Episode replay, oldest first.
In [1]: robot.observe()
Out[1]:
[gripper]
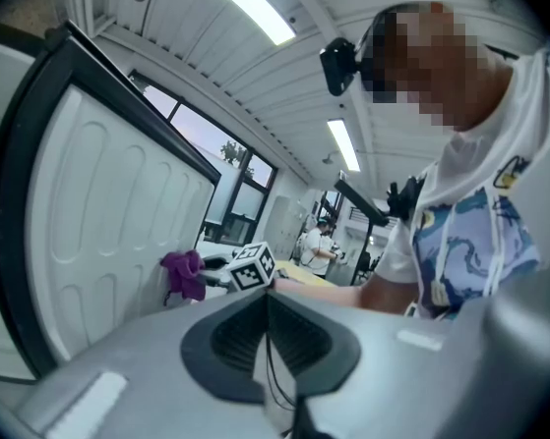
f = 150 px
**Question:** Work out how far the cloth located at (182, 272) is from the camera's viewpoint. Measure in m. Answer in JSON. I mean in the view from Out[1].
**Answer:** {"result_m": 0.25}

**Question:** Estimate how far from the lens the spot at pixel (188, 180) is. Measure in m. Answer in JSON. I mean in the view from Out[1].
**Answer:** {"result_m": 0.25}

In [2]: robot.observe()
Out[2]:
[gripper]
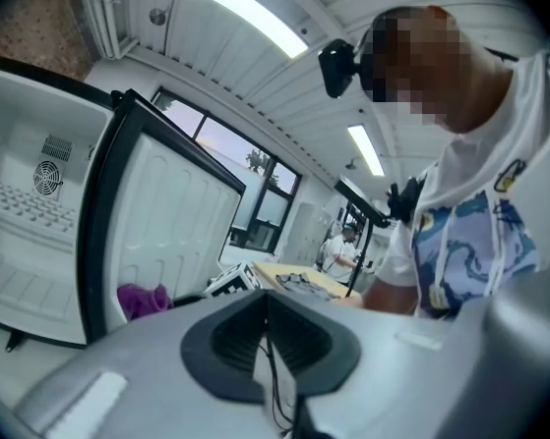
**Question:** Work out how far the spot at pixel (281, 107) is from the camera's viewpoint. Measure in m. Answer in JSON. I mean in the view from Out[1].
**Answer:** {"result_m": 1.73}

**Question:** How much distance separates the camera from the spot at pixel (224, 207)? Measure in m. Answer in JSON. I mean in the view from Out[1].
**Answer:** {"result_m": 2.58}

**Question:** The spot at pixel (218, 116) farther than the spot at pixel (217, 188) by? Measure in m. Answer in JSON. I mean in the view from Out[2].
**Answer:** {"result_m": 1.62}

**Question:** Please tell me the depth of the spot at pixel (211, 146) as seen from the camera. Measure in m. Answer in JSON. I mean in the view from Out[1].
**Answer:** {"result_m": 2.10}

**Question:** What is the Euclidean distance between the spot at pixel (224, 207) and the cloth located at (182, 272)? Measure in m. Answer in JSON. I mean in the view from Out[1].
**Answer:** {"result_m": 2.45}

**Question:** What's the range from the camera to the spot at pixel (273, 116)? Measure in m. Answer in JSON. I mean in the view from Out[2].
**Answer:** {"result_m": 2.02}

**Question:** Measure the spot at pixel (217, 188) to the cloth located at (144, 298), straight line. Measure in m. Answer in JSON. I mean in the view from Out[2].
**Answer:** {"result_m": 0.27}

